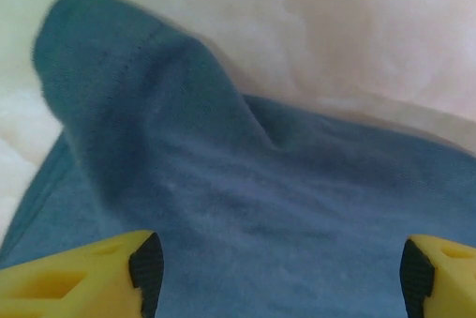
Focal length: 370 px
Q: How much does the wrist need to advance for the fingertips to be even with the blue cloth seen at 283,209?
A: 3 cm
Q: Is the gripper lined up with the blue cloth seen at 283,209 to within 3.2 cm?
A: yes
